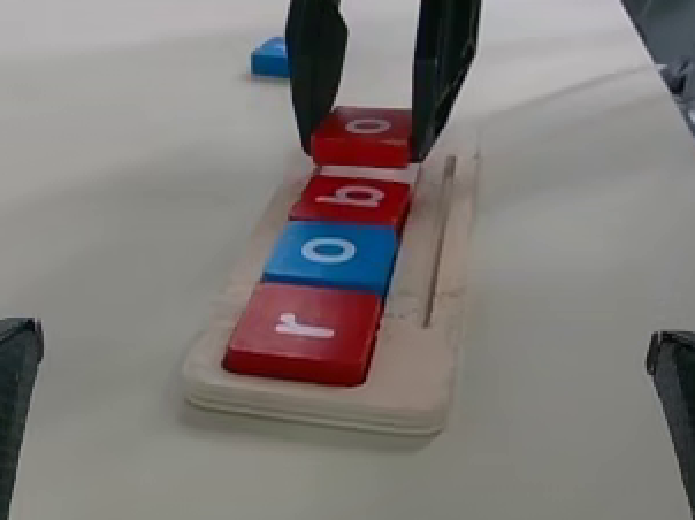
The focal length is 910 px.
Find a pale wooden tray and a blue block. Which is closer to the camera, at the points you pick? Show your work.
Pale wooden tray: pixel (403, 399), depth ≈ 18.3 cm
Blue block: pixel (316, 254), depth ≈ 23.0 cm
Comparison: 18.3 < 23.0
Closer: pale wooden tray
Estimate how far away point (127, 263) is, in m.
0.251
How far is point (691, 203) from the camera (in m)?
0.274
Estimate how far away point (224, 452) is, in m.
0.182
